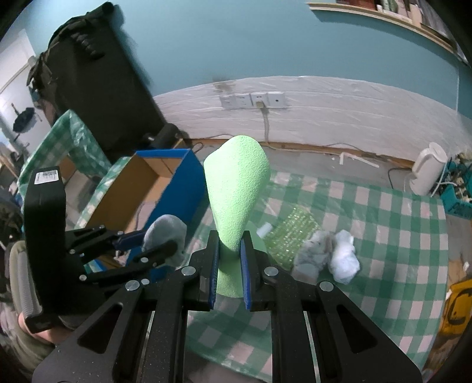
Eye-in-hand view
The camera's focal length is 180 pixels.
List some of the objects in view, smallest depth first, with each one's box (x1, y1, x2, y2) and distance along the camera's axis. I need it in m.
crumpled white sock: [328, 230, 360, 284]; 0.219 m
crumpled white sock: [291, 231, 332, 284]; 0.246 m
green mesh sponge: [264, 207, 321, 271]; 0.303 m
blue cardboard box: [87, 149, 206, 232]; 0.529 m
white wall socket: [267, 92, 288, 108]; 0.740 m
white wall socket: [250, 92, 269, 108]; 0.775 m
white wall socket: [235, 93, 253, 108]; 0.821 m
white wall socket: [219, 95, 237, 109]; 0.860 m

